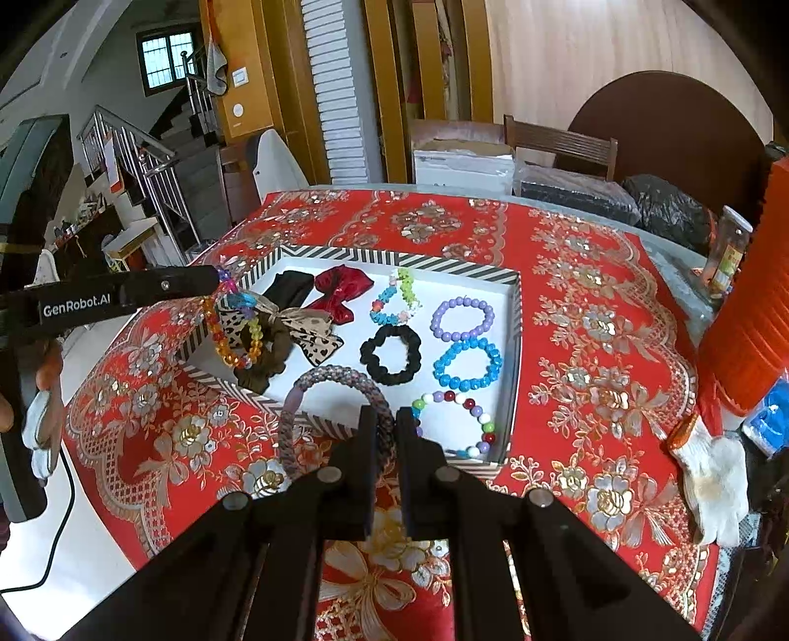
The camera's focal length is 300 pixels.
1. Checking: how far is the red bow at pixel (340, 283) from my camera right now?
About 35 cm
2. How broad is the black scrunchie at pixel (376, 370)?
About 6 cm
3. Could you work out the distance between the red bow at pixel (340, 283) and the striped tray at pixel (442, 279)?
About 12 cm
